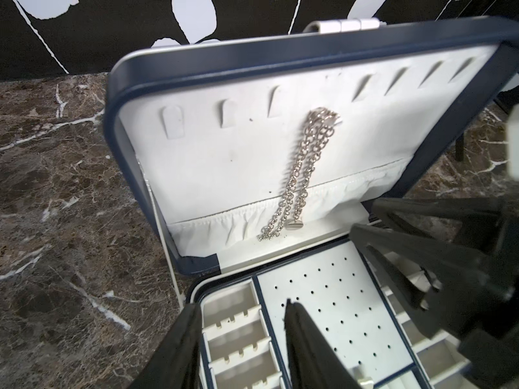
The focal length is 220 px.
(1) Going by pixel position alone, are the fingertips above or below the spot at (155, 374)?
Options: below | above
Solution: above
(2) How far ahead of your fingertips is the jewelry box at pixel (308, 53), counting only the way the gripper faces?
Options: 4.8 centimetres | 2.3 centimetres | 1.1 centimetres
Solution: 4.8 centimetres
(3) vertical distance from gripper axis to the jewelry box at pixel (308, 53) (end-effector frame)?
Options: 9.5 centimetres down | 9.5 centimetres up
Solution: 9.5 centimetres up
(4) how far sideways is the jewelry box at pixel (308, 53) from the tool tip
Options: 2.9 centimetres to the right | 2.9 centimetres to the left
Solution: 2.9 centimetres to the right
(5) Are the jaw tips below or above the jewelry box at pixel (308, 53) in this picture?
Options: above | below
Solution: below
